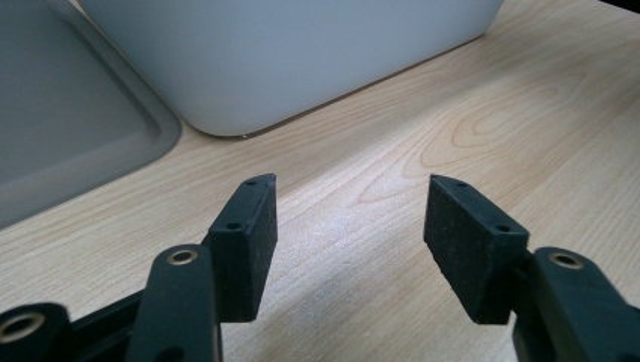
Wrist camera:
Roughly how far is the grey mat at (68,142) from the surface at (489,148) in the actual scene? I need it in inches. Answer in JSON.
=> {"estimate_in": 8.9}
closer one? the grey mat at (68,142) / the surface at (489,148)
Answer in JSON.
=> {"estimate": "grey mat at (68,142)"}
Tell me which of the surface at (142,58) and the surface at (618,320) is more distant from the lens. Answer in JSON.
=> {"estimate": "surface at (142,58)"}
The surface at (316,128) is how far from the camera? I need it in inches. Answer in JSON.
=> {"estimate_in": 7.5}
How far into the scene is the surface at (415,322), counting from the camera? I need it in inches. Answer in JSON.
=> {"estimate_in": 4.7}
